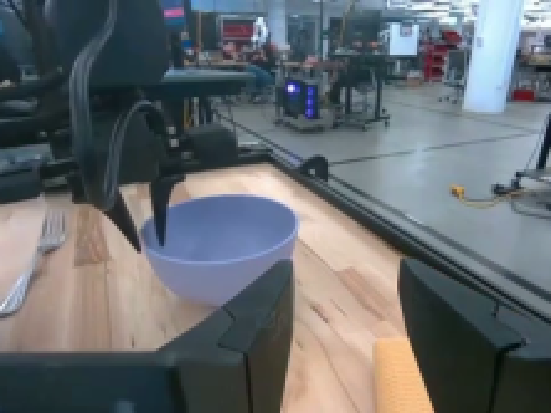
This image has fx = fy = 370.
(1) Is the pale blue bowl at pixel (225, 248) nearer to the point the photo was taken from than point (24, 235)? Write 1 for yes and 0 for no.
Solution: 1
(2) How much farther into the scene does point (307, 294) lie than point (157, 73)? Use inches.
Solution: Roughly 5.6 inches.
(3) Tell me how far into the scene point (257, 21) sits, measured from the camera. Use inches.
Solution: Roughly 191.3 inches.
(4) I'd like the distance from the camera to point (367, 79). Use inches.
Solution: Roughly 193.3 inches.
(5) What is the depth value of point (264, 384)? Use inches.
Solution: Roughly 2.8 inches.
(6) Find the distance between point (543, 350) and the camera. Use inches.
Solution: Roughly 2.1 inches.
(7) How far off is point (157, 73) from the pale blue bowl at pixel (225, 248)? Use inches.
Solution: Roughly 9.0 inches.
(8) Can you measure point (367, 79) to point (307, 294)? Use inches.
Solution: Roughly 197.7 inches.
